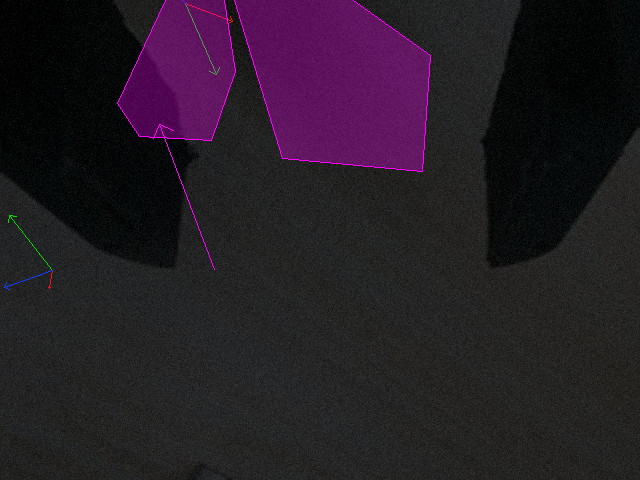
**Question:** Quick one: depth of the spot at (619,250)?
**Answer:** 6.5 inches

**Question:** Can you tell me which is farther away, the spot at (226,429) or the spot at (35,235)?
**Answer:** the spot at (226,429)

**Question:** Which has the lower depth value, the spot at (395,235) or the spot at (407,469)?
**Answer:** the spot at (395,235)

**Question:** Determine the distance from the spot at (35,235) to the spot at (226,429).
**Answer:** 2.6 inches

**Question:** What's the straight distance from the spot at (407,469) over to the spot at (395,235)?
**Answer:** 2.8 inches

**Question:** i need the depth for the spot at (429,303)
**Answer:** 6.5 inches

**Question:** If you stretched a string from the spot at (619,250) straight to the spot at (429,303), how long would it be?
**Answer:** 2.0 inches

